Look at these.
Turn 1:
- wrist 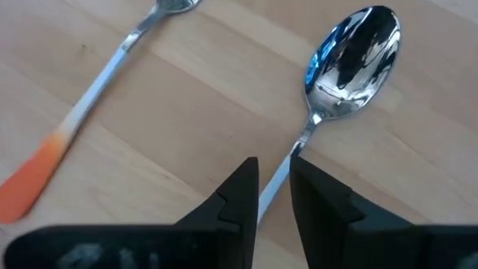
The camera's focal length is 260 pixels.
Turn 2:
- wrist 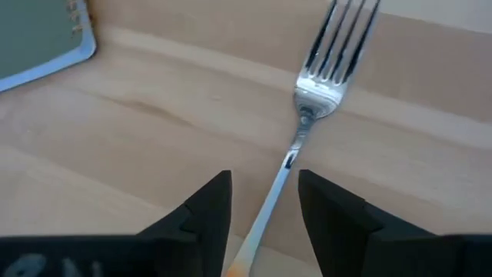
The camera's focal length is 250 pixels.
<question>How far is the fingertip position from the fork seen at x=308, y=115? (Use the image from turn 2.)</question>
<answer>Approx. 4.1 centimetres</answer>
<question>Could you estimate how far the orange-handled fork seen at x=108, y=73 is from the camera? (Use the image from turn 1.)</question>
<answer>Approx. 13.3 centimetres</answer>
